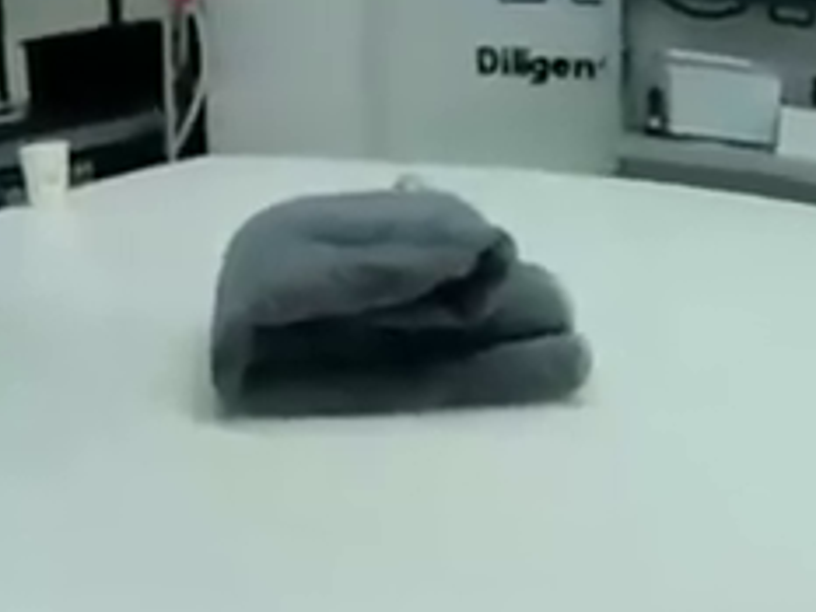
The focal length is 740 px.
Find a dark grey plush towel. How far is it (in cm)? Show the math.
Location: (362, 299)
Edge pixels: (216, 308), (562, 293)
Span in the image = √((562 - 216)² + (308 - 293)²) = 346 px
Real span ≈ 18.6 cm
Distance from the camera = focal length × real span / span in the image = 740 × 18.6 / 346 = 39.8 cm
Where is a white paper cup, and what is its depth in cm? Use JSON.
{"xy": [43, 159], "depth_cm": 95.2}
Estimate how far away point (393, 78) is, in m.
2.79
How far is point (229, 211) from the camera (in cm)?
89.2
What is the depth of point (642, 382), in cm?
40.1
